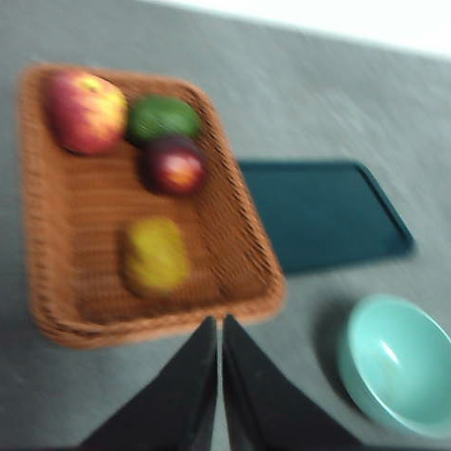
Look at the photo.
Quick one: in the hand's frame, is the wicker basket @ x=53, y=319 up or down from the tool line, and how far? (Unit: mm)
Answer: Down: 85 mm.
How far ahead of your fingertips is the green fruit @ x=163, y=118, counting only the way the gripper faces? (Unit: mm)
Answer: 343 mm.
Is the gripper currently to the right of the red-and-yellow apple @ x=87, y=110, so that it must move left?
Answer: Yes.
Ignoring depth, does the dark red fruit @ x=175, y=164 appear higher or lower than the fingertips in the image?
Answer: Higher.
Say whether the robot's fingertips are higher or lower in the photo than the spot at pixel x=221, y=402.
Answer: Higher.
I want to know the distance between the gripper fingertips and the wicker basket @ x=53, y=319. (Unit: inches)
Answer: 8 in.
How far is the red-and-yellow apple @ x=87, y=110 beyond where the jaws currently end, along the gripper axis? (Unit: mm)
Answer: 297 mm.
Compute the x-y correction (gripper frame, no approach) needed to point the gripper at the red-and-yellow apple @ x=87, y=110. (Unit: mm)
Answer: Left: 122 mm and up: 33 mm.
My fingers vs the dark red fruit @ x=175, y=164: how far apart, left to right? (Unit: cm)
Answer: Left: 4 cm.
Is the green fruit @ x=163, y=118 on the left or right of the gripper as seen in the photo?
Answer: Left.
